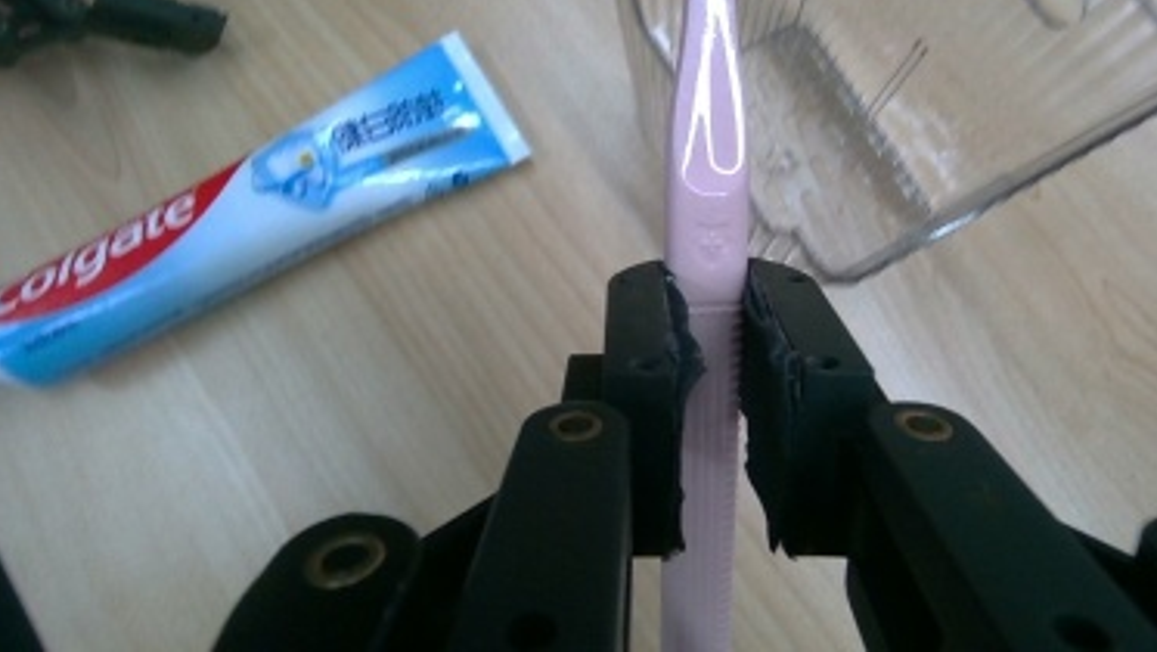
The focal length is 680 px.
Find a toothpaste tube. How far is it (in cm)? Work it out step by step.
Location: (417, 135)
Endpoints: (215, 174), (266, 277)
Size in pixels = √((266 − 215)² + (277 − 174)²) = 115 px
Real size ≈ 3.9 cm
Depth = focal length × real size / size in pixels = 680 × 3.9 / 115 = 23.1 cm
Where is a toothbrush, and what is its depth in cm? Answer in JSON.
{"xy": [705, 159], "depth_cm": 9.0}
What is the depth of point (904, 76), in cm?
23.9
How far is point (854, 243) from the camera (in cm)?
25.1
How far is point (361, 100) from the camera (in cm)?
24.8
